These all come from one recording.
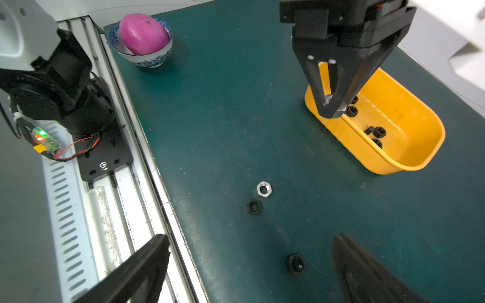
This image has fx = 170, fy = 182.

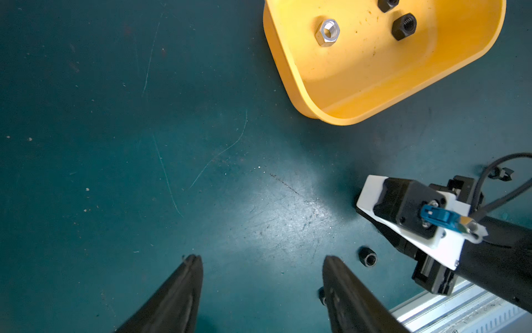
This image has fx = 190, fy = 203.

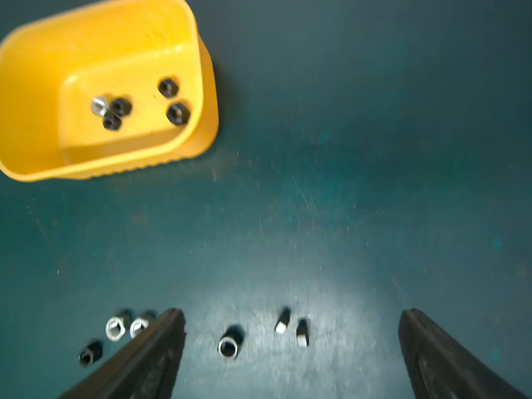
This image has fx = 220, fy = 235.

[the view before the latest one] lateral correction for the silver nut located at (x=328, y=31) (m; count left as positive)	-0.078
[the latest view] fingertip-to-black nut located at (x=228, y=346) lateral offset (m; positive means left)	+0.067
